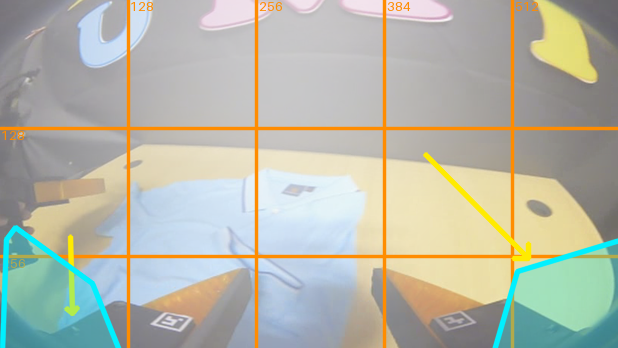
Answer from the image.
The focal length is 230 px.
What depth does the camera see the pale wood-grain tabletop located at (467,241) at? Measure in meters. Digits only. 0.23
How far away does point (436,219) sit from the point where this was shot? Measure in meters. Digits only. 0.28
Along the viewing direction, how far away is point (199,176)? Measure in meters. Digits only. 0.39
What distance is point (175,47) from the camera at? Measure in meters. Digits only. 0.30
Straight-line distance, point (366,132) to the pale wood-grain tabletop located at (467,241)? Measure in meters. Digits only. 0.28
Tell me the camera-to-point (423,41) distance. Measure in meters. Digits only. 0.24
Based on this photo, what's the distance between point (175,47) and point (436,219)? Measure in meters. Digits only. 0.56
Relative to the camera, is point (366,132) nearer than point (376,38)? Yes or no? no
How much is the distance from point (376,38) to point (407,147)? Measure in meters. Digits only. 0.24
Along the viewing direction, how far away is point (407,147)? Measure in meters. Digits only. 0.41
